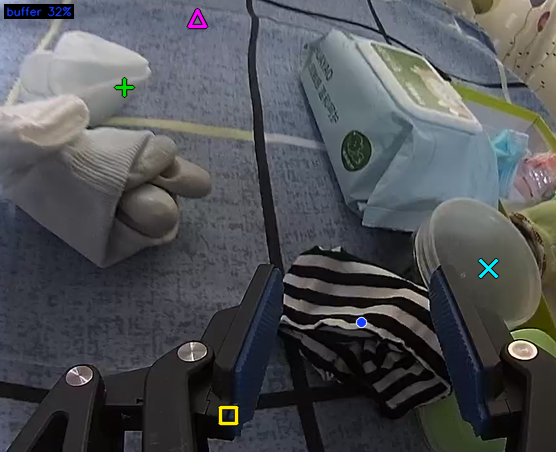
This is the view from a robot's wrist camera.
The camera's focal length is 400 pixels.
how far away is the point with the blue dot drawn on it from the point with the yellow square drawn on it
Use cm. 7.9
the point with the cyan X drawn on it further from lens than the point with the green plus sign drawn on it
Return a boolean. False
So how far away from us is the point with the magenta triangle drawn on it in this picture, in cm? 29.4
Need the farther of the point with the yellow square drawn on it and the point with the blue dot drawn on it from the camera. point with the blue dot drawn on it
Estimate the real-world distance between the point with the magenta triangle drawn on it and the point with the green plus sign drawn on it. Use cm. 13.8
